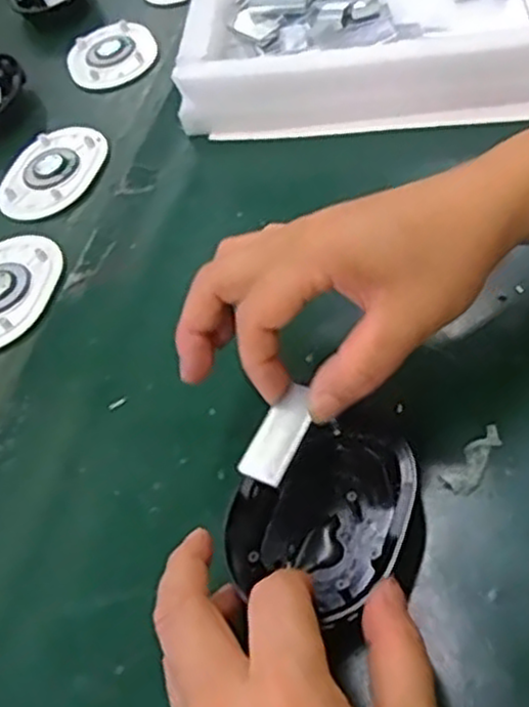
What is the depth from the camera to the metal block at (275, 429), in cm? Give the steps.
Edges: (305, 386), (255, 481)
Real span across the view: about 4.3 cm
Span in pixels = sqrt((305 - 255)^2 + (481 - 386)^2) = 107 px
Focal length: about 760 px
Distance from the camera = focal length * real span / span in pixels = 760 * 4.3 / 107 = 30.5 cm
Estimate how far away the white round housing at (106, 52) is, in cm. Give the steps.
Edges: (70, 76), (155, 38)
Real span across the view: about 7.6 cm
Span in pixels = sqrt((155 - 70)^2 + (76 - 38)^2) = 93 px
Distance from the camera = focal length * real span / span in pixels = 760 * 7.6 / 93 = 62.1 cm
